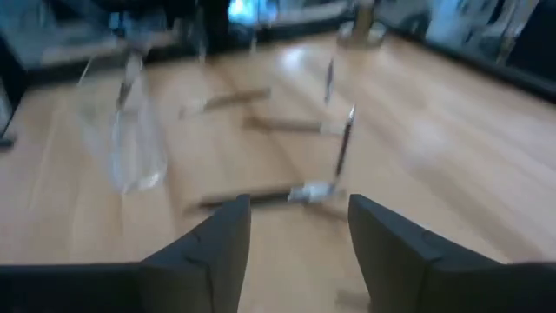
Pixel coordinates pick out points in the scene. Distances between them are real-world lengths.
As the crow flies, the spot at pixel [203, 299] to the spot at pixel [131, 173] is 31.2 cm.
In this image, the depth of the spot at pixel [203, 299] is roughly 5.4 cm.
As for the spot at pixel [92, 250] and the spot at pixel [245, 165], the farther away is the spot at pixel [245, 165].
The spot at pixel [339, 76] sits 48.9 cm from the camera.
The spot at pixel [131, 173] sits 32.6 cm from the camera.
The camera depth at the spot at pixel [293, 293] is 22.0 cm.
The camera sees the spot at pixel [467, 181] at a depth of 30.1 cm.
